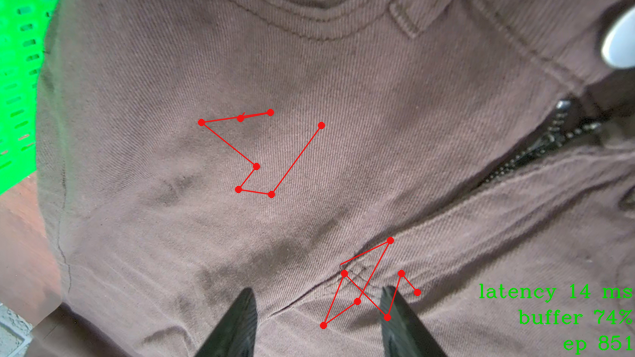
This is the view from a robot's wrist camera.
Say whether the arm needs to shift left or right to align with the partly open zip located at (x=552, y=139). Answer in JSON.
{"estimate": "right"}
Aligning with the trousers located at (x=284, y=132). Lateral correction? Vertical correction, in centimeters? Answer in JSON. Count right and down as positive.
{"right_cm": -1.7, "down_cm": -3.7}
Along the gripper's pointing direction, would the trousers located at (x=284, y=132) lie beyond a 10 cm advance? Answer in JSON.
{"estimate": false}
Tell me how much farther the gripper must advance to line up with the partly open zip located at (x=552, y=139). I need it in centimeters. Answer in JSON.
{"estimate_cm": 2.7}
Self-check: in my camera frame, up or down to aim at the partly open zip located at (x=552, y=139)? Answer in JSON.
{"estimate": "up"}
